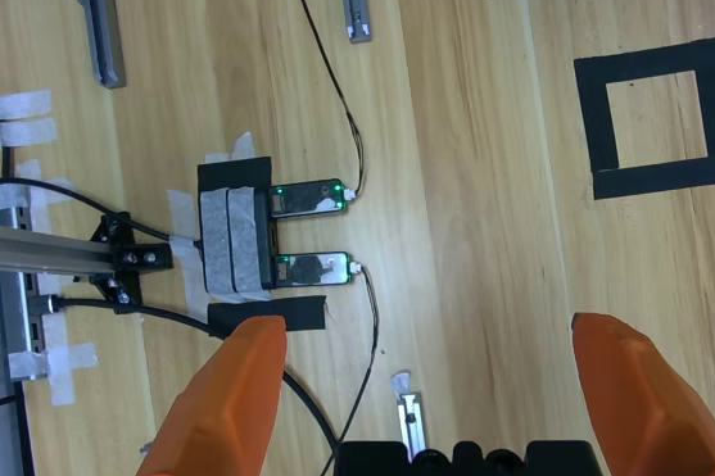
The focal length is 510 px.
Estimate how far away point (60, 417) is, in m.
0.382
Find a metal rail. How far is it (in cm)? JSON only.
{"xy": [50, 248], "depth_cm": 29.4}
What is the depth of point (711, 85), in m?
0.352
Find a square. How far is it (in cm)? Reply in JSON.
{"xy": [650, 64], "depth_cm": 35.4}
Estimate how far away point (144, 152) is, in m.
0.376
